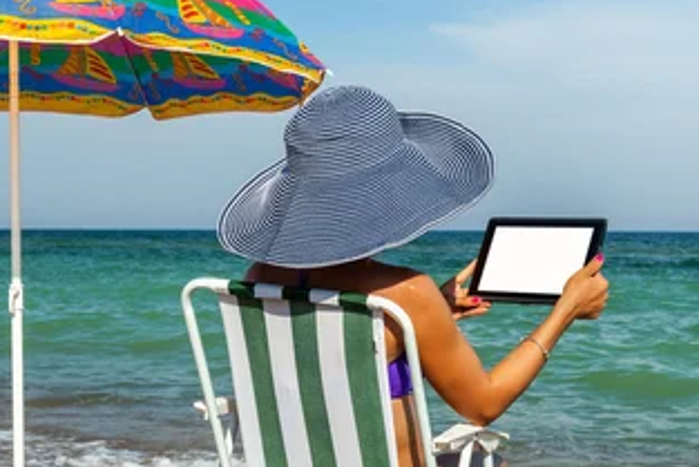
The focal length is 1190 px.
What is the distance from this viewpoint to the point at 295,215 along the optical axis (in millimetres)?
3175

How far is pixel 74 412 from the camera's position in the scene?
32.2 ft

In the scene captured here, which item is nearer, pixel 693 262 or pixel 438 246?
pixel 693 262

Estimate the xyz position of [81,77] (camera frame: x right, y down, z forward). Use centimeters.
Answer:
(-115, -67, 519)

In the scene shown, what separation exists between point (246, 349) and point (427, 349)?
0.50 metres

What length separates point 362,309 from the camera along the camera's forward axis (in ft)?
9.74

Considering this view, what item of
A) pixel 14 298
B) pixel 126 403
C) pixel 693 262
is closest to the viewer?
pixel 14 298

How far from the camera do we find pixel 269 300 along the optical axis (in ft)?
10.2

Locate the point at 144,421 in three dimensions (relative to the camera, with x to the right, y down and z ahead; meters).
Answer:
(-1.61, 1.48, 9.35)

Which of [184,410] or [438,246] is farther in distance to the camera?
[438,246]

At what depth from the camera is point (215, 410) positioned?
11.5ft

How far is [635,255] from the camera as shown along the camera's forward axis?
43.7 metres

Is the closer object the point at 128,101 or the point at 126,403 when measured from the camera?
the point at 128,101

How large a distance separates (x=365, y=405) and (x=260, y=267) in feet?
1.68

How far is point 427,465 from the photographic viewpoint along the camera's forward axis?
3112 mm

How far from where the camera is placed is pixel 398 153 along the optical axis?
3.26 meters

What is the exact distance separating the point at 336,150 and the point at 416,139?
0.34m

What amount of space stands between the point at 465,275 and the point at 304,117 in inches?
33.7

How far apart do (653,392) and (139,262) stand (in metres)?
32.7

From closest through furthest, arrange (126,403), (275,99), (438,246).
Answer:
(275,99)
(126,403)
(438,246)

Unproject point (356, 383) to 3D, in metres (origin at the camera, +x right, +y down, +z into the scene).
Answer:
(0.02, 0.39, 3.06)

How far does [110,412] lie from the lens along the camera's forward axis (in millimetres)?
9779

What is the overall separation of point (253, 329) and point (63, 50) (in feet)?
7.64
